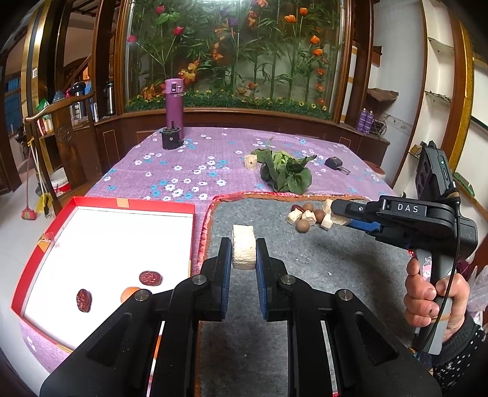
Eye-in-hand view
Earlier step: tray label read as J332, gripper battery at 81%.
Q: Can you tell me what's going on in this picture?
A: Black gripper jaws hold a pale block over a table with a flowery cover, a red-rimmed white tray and assorted small items, while a hand holds another black gripper at the right.
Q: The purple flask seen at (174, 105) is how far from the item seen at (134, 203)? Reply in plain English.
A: Somewhere around 420mm.
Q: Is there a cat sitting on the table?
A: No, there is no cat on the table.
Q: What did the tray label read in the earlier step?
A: The tray label read J332.
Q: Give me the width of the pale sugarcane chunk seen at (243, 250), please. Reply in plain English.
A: My estimate is 14mm.
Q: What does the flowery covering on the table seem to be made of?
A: Printed fabric
